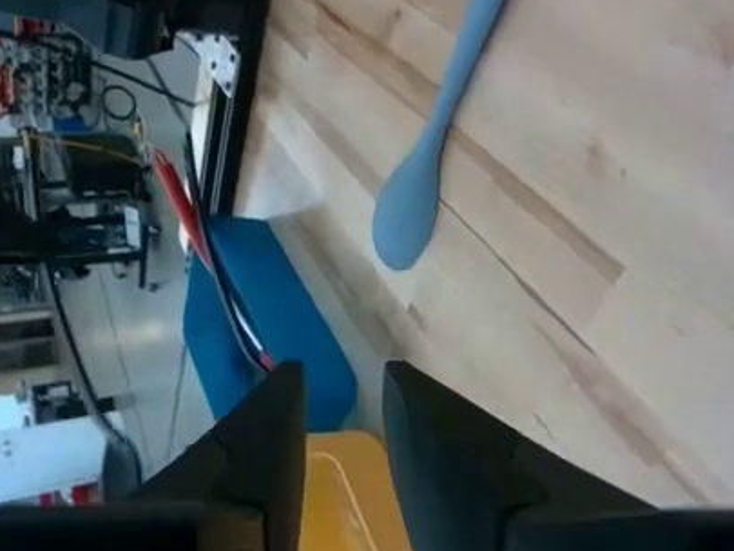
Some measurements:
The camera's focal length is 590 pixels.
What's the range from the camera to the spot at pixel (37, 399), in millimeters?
About 5396 millimeters.
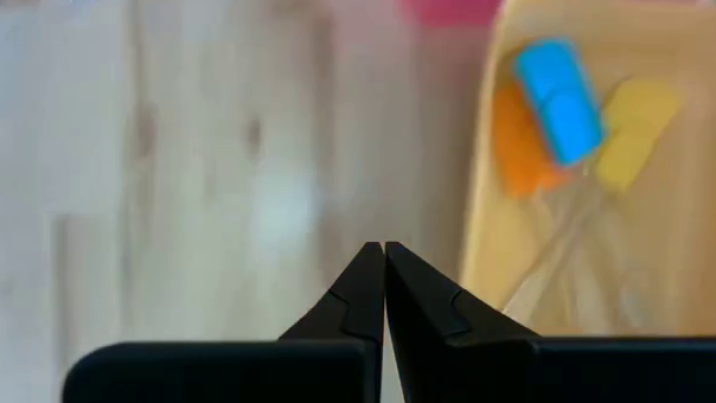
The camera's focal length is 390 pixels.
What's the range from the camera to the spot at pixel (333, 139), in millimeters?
About 220 millimeters.
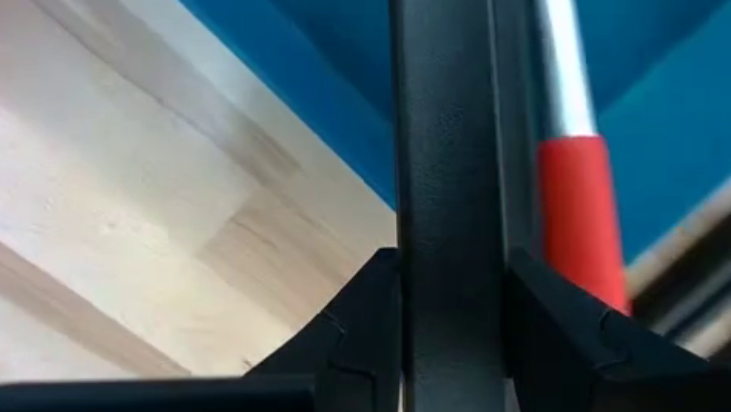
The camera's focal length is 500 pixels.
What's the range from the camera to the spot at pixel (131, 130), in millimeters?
About 191 millimeters.
